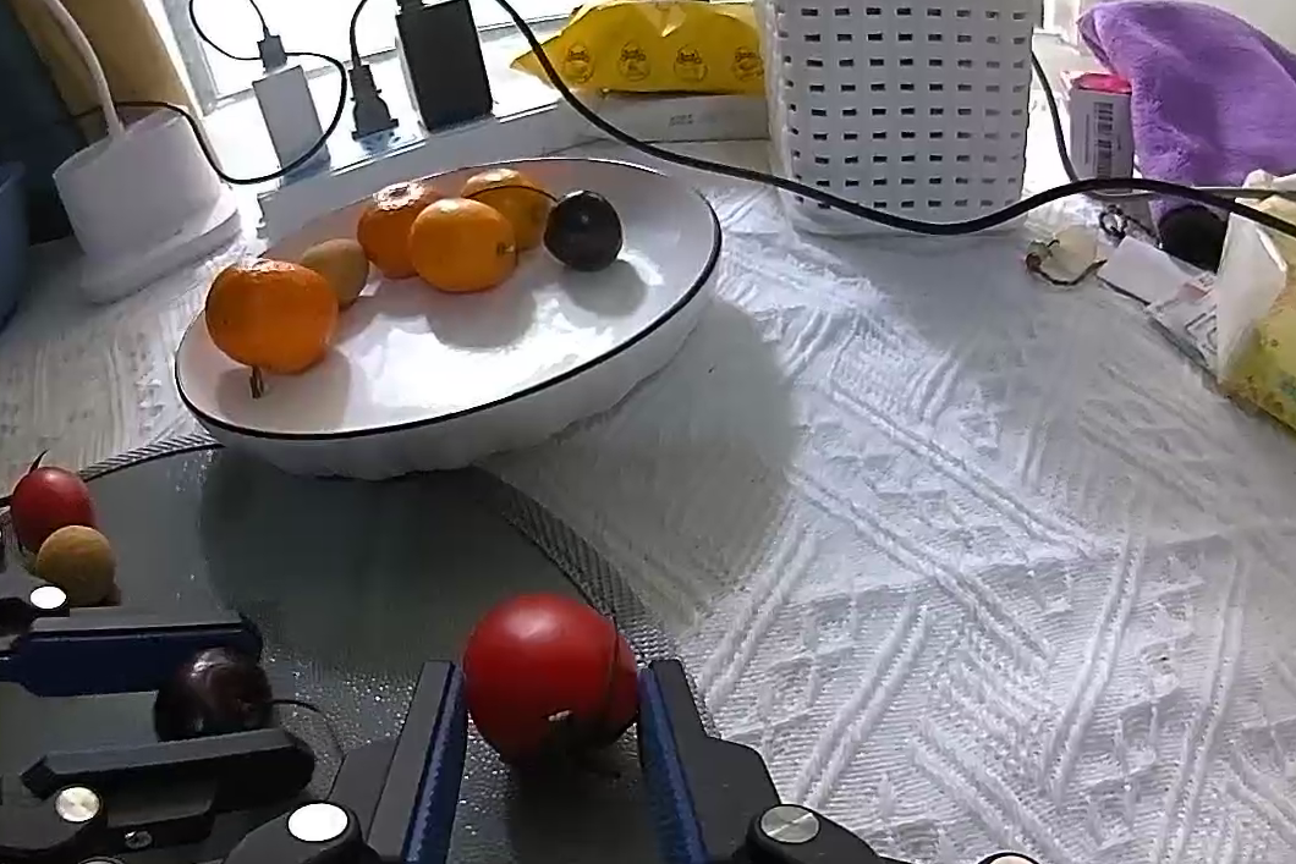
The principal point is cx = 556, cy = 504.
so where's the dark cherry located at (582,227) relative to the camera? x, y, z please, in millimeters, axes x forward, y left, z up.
(241, -12, 85)

